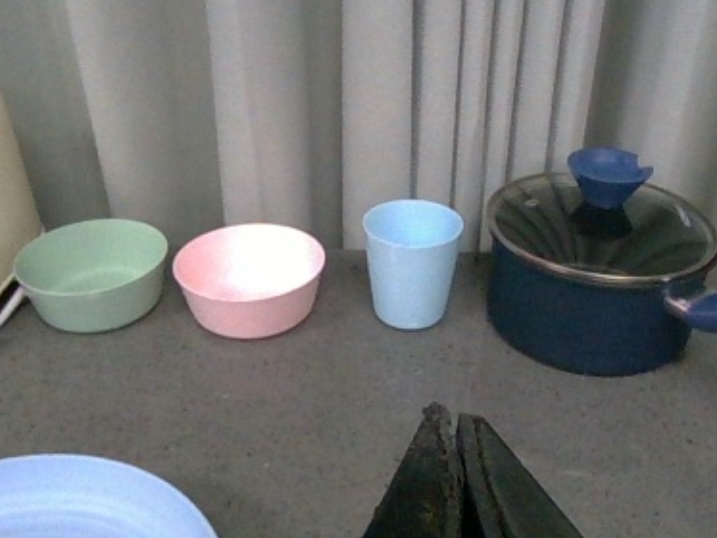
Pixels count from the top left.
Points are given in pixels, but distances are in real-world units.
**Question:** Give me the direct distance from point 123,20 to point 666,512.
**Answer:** 0.535 m.

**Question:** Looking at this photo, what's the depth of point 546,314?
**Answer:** 0.544 m.

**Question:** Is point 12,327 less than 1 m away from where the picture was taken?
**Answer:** Yes.

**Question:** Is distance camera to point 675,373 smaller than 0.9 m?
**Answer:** Yes.

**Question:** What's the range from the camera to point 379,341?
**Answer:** 0.593 m.

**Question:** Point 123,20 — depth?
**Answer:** 0.620 m.

